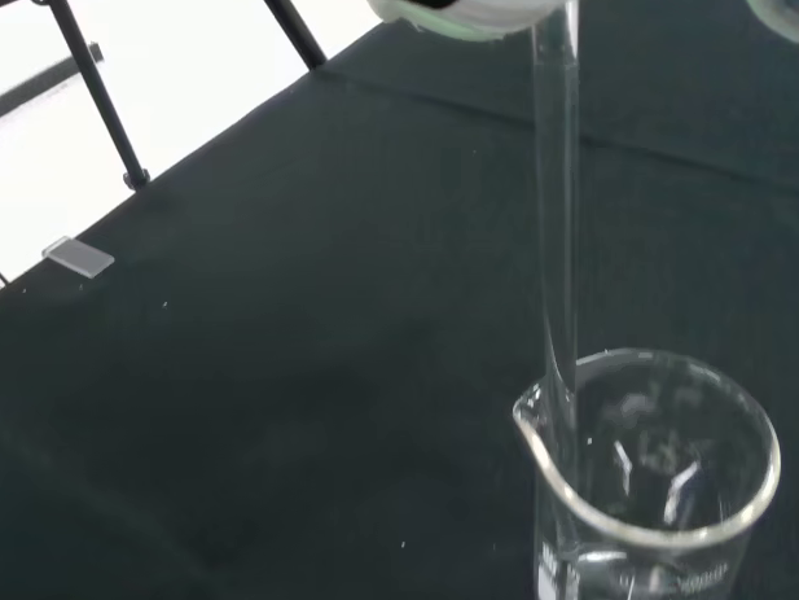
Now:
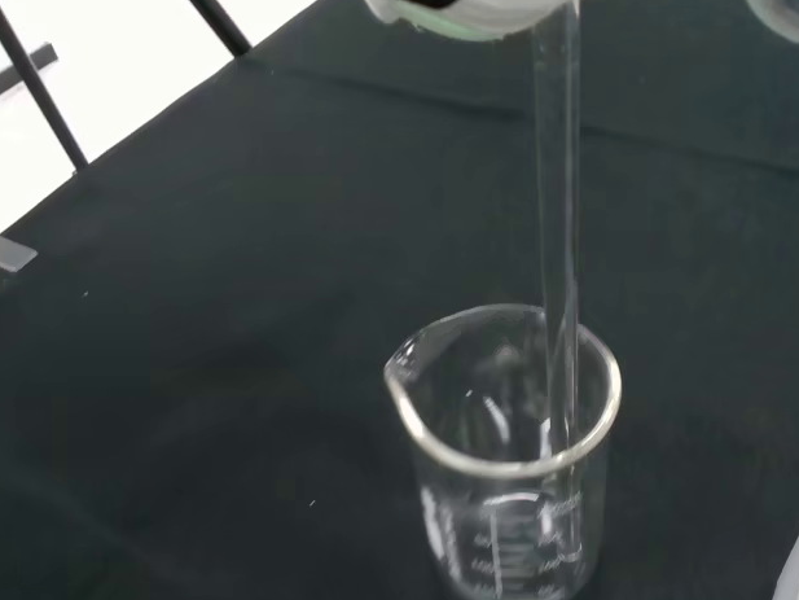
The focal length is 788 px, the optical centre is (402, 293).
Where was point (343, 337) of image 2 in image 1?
[430, 365]
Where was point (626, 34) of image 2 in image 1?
[715, 63]
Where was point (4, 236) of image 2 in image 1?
[80, 240]
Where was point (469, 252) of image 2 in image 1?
[559, 282]
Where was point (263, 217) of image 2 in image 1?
[343, 234]
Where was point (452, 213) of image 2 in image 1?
[540, 240]
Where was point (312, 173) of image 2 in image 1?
[392, 191]
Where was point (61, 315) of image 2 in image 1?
[139, 325]
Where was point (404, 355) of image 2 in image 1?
[533, 397]
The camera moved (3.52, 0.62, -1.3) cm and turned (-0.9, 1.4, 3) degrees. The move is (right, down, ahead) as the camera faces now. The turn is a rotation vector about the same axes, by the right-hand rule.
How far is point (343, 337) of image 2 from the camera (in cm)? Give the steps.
Match in image 1: (430, 365)
Lens distortion: small
Corrected for the turn = (430, 365) rotated by (0.9, -1.4, -3) degrees = (414, 351)
Disparity in x = 414 - 343 = 71 px
Pixels from centre = 414 - 402 = 12 px
Depth = (focal length * move right - pixels from centre * move ahead) / disparity = (788 * 3.52 - 12 * (-1.3)) / 71 = (2773.76 - (-15.6)) / 71 = 2789.36 / 71 = 39.3 cm
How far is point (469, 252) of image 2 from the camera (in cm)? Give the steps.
Match in image 1: (559, 282)
Lens distortion: small
Corrected for the turn = (559, 282) rotated by (0.9, -1.4, -3) degrees = (538, 262)
Disparity in x = 538 - 469 = 69 px
Pixels from centre = 538 - 402 = 136 px
Depth = (focal length * move right - pixels from centre * move ahead) / disparity = (788 * 3.52 - 136 * (-1.3)) / 69 = (2773.76 - (-176.8)) / 69 = 2950.56 / 69 = 42.8 cm
